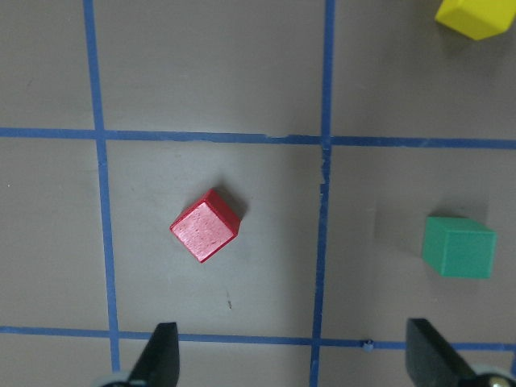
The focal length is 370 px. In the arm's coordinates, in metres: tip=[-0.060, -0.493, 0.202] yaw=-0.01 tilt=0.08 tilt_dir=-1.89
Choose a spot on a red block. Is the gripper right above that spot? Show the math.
Red block: at (208, 225)
Going straight down, the gripper lands at: (278, 202)
Gap right in the image: about -0.069 m
Gap up in the image: about -0.010 m
Image right, in the arm's axes = (cos(yaw), sin(yaw)) = (cos(-0.01), sin(-0.01)) = (1.000, -0.010)
Image up, in the arm's axes = (-sin(yaw), cos(yaw)) = (0.010, 1.000)
Move = gap right * image right + gap up * image up = -0.069 * (1.000, -0.010) + (-0.010) * (0.010, 1.000) = (-0.069, -0.009) m
Target = tip + move = (-0.060, -0.493) + (-0.069, -0.009) = (-0.129, -0.502) m
Length of the move = sqrt((-0.069)^2 + (-0.009)^2) = 0.070 m
Lined up (within 0.02 m)? 0.070 >= 0.02, so no
